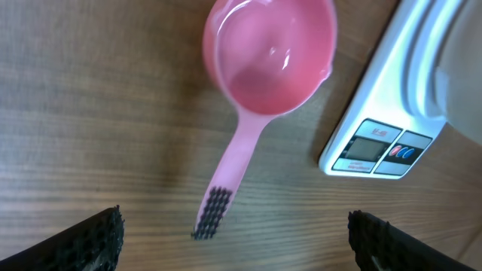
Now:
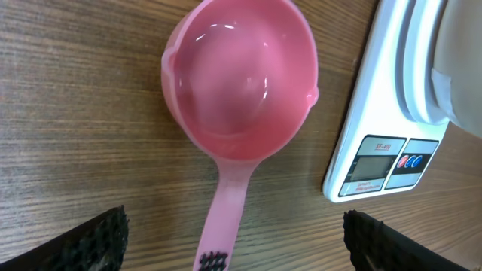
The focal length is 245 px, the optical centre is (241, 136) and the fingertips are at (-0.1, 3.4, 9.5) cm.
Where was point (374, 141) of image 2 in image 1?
[372, 125]
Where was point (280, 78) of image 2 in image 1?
[300, 53]
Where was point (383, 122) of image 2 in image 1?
[384, 110]
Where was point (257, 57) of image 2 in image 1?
[284, 32]
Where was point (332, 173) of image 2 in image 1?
[330, 147]
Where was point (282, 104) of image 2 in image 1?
[298, 75]
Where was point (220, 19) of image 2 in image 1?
out of view
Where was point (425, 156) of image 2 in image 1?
[417, 150]
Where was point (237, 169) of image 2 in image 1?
[253, 119]
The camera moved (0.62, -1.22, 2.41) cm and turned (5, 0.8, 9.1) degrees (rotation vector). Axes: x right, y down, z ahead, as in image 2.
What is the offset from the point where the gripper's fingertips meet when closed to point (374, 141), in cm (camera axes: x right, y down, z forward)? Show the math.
In image 1: (372, 125)
Lens distortion: small
With the camera's turn undone = (372, 125) rotated by (-5, -0.8, -9.1) degrees = (366, 126)
Disparity in y = 126 - 141 = -15 px
Pixels from centre = 126 - 136 = -10 px
Depth = (focal length * move down - pixels from centre * move ahead) / disparity = (245 * (-1.22) - (-10) * 2.41) / (-15) = (-298.9 - (-24.1)) / (-15) = -274.8 / (-15) = 18.3 cm
Right of the camera = (x - centre x) * depth / focal length = (374 - 241) * 18.3 / 245 = 9.9 cm
Down from the camera = (y - centre y) * depth / focal length = (141 - 136) * 18.3 / 245 = 0.4 cm
Offset = (right, down, depth) - fingertips = (9.9, 0.4, 18.3) - (-0.1, 3.4, 9.5) = (10.0, -3.0, 8.8) cm
Between the fingers? no
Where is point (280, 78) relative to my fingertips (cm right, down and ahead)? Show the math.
In image 1: (300, 53)
Lens distortion: small
With the camera's turn undone = (300, 53) rotated by (-5, -0.8, -9.1) degrees = (283, 69)
Disparity in y = 69 - 78 = -9 px, too small to triangulate
Depth: about 13.2 cm
Right of the camera = (x - centre x) * depth / focal length = (280 - 241) * 13.2 / 245 = 2.1 cm
Down from the camera = (y - centre y) * depth / focal length = (78 - 136) * 13.2 / 245 = -3.1 cm
Offset = (right, down, depth) - fingertips = (2.1, -3.1, 13.2) - (-0.1, 3.4, 9.5) = (2.2, -6.5, 3.7) cm
Between the fingers? no
